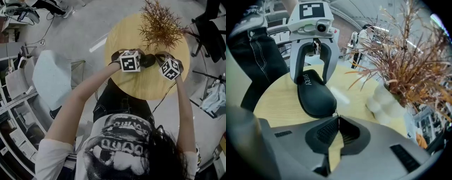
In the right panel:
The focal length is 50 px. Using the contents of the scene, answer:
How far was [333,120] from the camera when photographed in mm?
71

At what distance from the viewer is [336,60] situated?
0.127m

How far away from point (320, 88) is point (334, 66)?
63 millimetres

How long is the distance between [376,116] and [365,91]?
10.5 centimetres

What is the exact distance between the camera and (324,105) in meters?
0.102

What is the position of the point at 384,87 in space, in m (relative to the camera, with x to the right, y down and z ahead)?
(0.099, -0.003, 0.096)

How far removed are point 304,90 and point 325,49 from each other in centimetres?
11.6

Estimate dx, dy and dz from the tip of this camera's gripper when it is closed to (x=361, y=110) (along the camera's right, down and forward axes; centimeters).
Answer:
(7.0, 0.9, 3.4)

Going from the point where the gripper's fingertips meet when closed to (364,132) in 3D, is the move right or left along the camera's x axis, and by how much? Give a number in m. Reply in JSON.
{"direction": "right", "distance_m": 0.028}

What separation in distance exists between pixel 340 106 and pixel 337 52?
0.148m

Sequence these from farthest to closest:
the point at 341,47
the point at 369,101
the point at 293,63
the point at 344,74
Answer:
the point at 341,47
the point at 344,74
the point at 369,101
the point at 293,63

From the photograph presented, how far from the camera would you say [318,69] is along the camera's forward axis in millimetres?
263

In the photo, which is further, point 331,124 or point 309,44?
point 309,44

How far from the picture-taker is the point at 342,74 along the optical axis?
0.264m

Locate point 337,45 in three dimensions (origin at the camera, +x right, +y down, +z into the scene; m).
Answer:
(-0.004, -0.119, 0.122)

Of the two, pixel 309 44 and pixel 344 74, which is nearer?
pixel 309 44

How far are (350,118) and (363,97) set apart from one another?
0.125 meters

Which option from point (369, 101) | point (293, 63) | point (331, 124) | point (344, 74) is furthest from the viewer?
point (344, 74)

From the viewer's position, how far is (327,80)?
0.127 meters

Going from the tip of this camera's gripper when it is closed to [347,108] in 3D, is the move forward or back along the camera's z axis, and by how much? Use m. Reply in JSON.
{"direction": "forward", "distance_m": 0.033}

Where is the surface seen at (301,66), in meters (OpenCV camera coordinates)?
(-0.096, -0.058, 0.114)

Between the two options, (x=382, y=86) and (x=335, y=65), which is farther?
(x=335, y=65)

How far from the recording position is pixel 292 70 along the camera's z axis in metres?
0.101

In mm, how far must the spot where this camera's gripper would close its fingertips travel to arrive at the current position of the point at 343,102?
51

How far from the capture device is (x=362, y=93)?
0.188 meters

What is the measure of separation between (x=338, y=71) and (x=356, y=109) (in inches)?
8.07

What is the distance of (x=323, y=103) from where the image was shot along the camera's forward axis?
102mm
